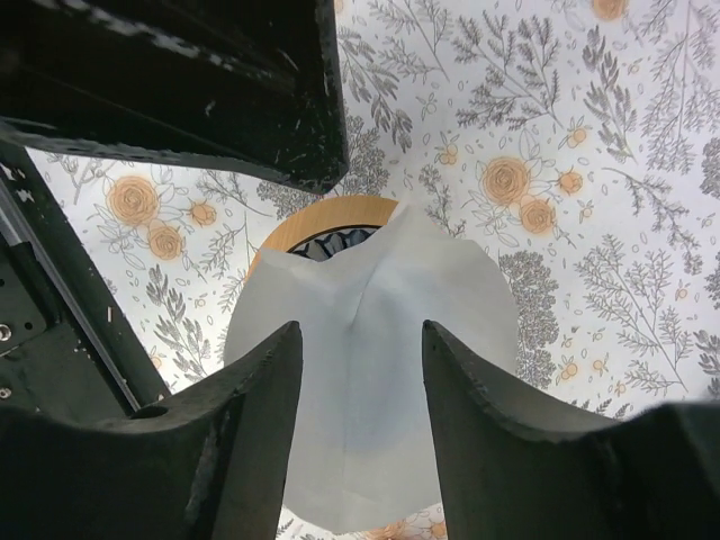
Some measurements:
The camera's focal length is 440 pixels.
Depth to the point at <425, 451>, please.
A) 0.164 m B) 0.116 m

A

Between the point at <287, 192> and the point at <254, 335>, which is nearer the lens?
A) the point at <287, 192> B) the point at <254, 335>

B

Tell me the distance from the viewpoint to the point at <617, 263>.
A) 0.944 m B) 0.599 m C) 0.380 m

C

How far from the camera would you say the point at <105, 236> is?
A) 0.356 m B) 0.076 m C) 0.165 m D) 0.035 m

A

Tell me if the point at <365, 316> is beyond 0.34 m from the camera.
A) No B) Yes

A

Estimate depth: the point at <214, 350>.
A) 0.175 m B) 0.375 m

B

